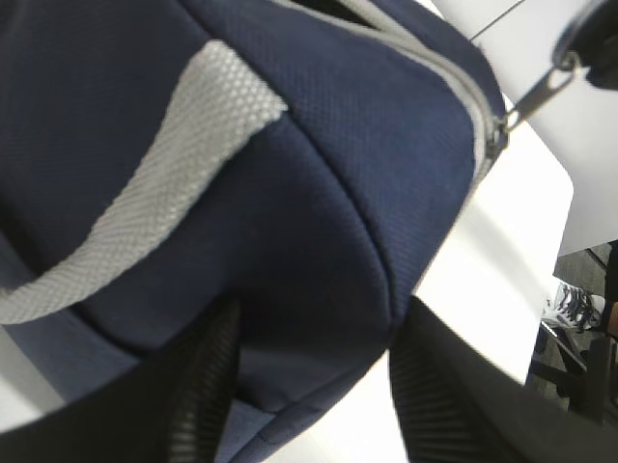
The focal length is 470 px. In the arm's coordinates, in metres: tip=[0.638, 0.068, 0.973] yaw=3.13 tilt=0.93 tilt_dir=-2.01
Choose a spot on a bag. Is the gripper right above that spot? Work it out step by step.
Bag: at (338, 193)
Spot straight below the gripper: (318, 340)
Offset right in the image ≈ -0.016 m (as if seen from straight overhead; perspective puts the point's pixel right of the landing spot)
Offset up in the image ≈ 0.022 m
Image right, in the arm's axes = (cos(yaw), sin(yaw)) = (cos(3.13), sin(3.13)) = (-1.000, 0.012)
Image up, in the arm's axes = (-sin(yaw), cos(yaw)) = (-0.012, -1.000)
Move = offset right * image right + offset up * image up = -0.016 * (-1.000, 0.012) + 0.022 * (-0.012, -1.000) = (0.016, -0.022) m
Target = tip + move = (0.638, 0.068) + (0.016, -0.022) = (0.654, 0.046) m
Length of the move = sqrt(0.016^2 + (-0.022)^2) = 0.027 m
Lined up (within 0.02 m)? 0.027 >= 0.02, so no
